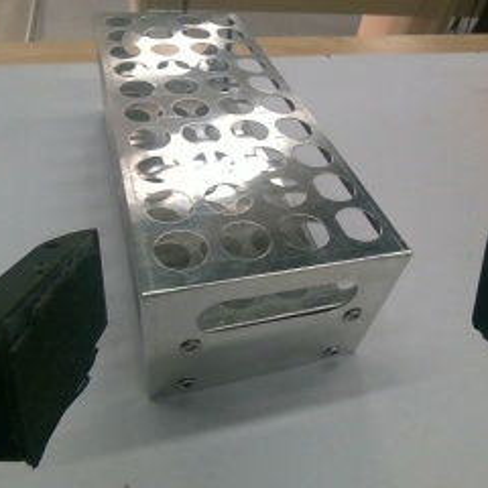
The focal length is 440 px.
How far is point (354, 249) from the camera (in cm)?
16.4
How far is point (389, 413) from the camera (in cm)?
19.9
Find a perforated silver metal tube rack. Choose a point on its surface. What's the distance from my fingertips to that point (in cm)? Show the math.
Where the fingertips would meet: pixel (283, 252), depth ≈ 11.2 cm
Perforated silver metal tube rack: pixel (269, 251), depth ≈ 15.8 cm
Forward = object depth − fingertip depth = 15.8 − 11.2 = 4.6 cm
Right of the fingertips ≈ -0.1 cm
Down from the fingertips ≈ 0.0 cm
Distance = √(forward² + right² + down²) = √(4.6² + (-0.1)² + 0.0²) = 4.6 cm
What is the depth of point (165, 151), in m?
0.195
